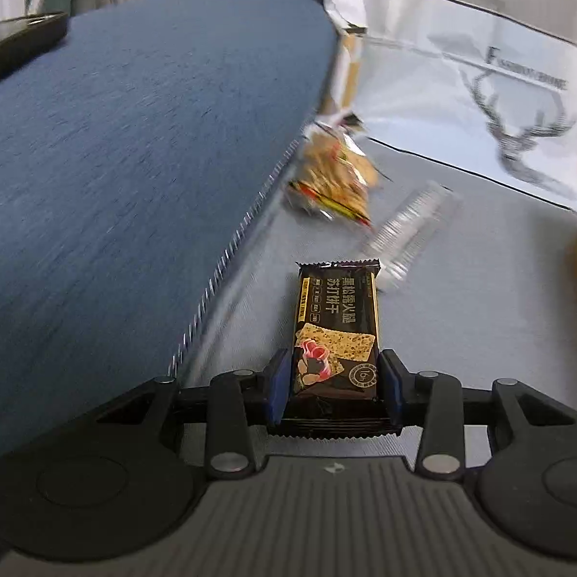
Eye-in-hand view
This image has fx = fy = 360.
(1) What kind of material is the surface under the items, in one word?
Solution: Fabric
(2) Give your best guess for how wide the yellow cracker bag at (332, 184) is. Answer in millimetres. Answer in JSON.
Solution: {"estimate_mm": 67}
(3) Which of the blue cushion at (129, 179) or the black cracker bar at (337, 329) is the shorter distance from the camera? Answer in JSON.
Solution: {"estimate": "blue cushion"}
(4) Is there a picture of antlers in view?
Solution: Yes, on the white material.
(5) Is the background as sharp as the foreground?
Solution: No, the background is a bit blurrier.
